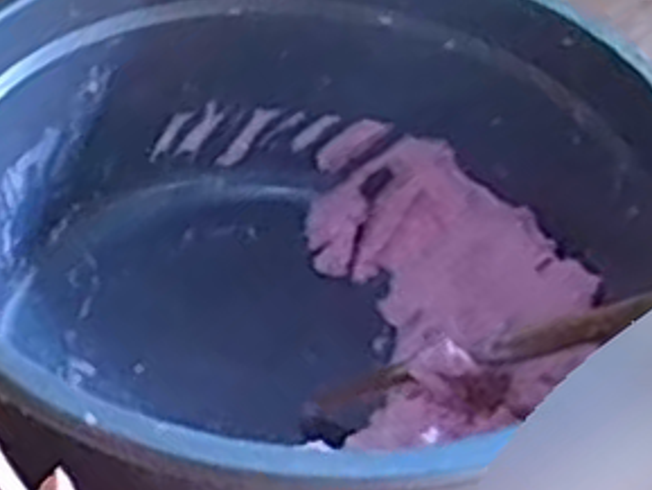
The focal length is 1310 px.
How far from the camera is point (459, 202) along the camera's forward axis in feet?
2.744

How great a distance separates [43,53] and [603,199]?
1.087 feet

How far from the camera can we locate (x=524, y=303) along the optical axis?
76.7 cm

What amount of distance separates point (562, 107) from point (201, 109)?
231 mm

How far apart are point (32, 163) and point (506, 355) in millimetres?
319

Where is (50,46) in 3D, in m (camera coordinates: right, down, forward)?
(-0.164, -0.119, 0.767)

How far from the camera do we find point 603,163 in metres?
0.772

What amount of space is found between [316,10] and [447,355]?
0.875 feet

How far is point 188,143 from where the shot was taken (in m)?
0.875

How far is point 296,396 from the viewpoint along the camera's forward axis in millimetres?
793

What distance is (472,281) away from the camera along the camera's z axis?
31.13 inches

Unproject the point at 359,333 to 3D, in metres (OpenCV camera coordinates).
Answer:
(0.020, 0.055, 0.833)

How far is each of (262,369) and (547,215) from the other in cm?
19.3

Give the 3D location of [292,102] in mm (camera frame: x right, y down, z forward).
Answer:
(-23, -95, 874)

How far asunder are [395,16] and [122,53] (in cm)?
17.0

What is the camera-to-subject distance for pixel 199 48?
0.836 meters

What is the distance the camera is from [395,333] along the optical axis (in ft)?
2.677

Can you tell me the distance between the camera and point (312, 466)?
0.520 meters
